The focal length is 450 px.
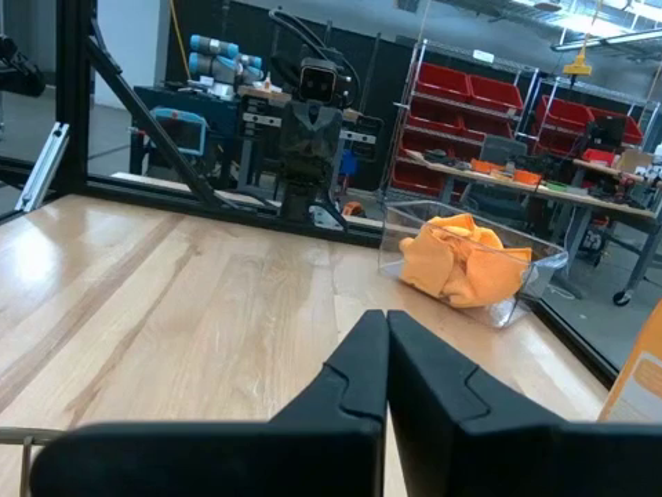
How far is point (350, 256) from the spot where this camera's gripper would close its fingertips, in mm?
600

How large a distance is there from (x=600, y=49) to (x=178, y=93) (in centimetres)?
428.7

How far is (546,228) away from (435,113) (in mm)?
1504

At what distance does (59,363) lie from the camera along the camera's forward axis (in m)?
0.348

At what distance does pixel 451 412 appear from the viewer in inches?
2.38

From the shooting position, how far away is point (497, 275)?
554 millimetres

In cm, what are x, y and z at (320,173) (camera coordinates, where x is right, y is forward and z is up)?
(-1.6, 73.0, 12.2)

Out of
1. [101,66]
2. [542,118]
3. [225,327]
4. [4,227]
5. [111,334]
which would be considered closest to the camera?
[111,334]

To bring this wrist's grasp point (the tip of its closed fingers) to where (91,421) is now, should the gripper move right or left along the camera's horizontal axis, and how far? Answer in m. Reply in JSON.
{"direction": "left", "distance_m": 0.174}

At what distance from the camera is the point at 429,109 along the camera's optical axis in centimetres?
431.0

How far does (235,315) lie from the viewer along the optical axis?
47.0 cm

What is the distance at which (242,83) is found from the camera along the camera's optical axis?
9.374ft

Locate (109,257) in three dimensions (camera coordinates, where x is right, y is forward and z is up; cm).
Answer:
(-26.1, 53.5, -1.1)

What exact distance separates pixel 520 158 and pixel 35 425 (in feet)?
12.171

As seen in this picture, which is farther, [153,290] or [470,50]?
[470,50]

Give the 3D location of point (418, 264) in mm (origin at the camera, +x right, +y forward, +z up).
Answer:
(121, 616, -22)

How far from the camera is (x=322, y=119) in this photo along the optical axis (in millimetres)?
556

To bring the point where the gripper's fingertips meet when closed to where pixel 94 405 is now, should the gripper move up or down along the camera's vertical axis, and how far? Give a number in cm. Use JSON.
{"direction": "down", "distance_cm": 9.0}

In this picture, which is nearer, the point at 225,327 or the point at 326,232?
the point at 225,327

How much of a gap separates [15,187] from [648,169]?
383.1cm

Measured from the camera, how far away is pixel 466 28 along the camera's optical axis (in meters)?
4.503

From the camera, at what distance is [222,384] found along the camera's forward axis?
1.190 ft

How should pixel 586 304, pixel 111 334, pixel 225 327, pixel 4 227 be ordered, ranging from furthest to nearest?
pixel 586 304
pixel 4 227
pixel 225 327
pixel 111 334

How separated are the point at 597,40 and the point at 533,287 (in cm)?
501.7

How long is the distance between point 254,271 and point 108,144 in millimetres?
4656

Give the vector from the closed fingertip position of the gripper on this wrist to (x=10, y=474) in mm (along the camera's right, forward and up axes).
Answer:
(-195, 147, -108)

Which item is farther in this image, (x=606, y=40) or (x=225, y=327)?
(x=606, y=40)
